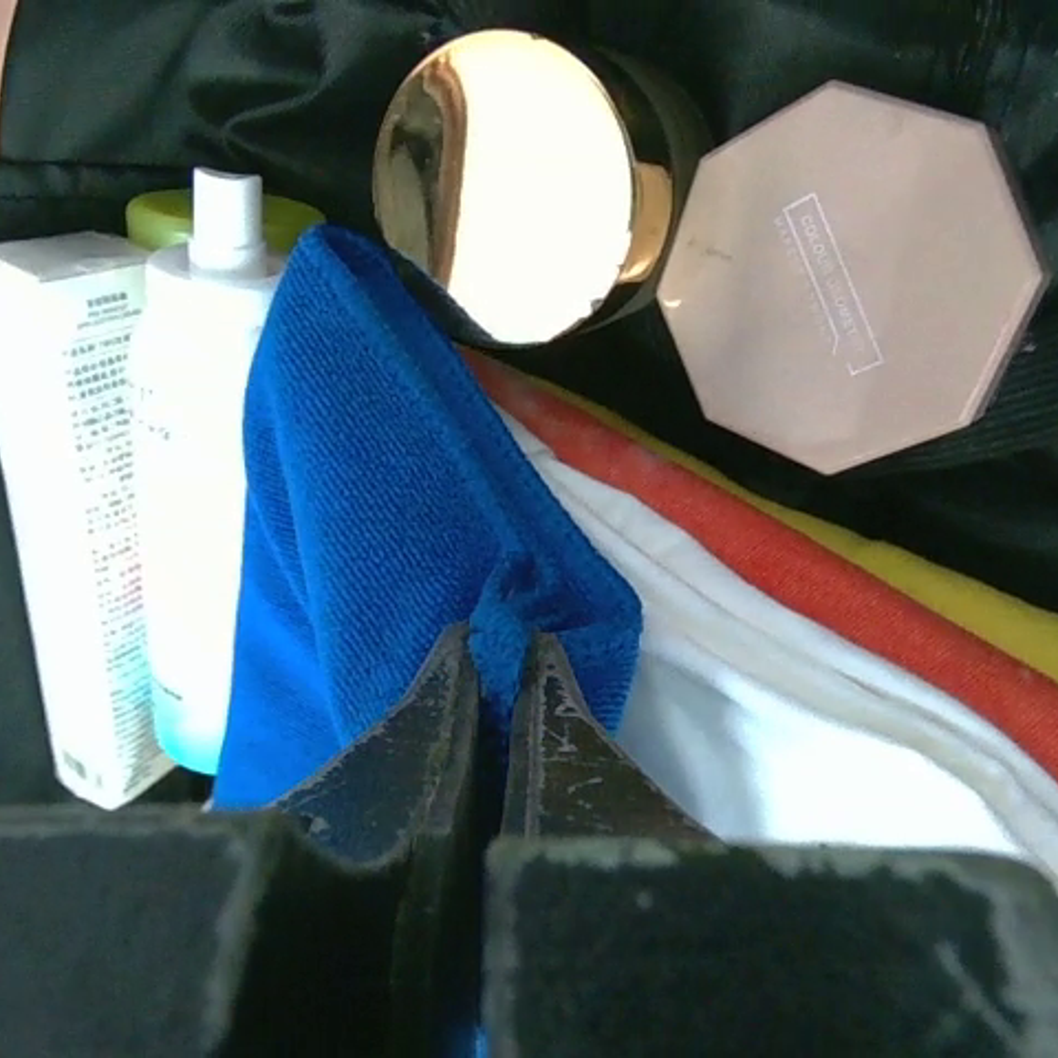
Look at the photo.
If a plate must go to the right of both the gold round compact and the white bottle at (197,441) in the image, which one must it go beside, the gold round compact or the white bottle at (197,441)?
the gold round compact

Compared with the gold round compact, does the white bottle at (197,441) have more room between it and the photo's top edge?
yes

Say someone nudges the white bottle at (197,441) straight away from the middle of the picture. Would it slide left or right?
left

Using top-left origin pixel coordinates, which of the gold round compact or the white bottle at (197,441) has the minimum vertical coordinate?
the gold round compact

